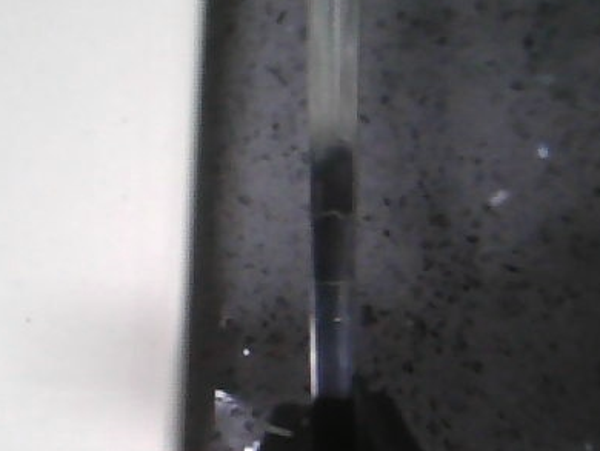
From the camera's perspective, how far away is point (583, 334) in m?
0.153

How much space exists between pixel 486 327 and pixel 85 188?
0.089m

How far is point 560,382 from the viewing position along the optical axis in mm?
154

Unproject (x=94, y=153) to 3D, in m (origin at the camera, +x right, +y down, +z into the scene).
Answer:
(-0.043, -0.015, 0.161)

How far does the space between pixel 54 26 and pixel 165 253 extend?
5.1 centimetres

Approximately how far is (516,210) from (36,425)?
0.368 ft

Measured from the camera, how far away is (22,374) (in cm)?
16.6

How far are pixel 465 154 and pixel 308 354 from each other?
5.3cm

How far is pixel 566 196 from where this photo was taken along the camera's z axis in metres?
0.152

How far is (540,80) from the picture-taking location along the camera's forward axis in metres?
0.151

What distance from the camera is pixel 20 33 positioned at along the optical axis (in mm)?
161

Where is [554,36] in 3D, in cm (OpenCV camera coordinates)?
(5.0, -3.7, 15.0)

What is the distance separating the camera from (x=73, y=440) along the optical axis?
165mm

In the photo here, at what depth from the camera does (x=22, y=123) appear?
162 millimetres

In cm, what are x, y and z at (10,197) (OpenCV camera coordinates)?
(-6.1, -0.6, 16.4)

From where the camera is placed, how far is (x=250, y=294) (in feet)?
0.526

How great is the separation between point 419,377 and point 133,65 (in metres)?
0.088

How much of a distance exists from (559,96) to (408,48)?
0.103 ft
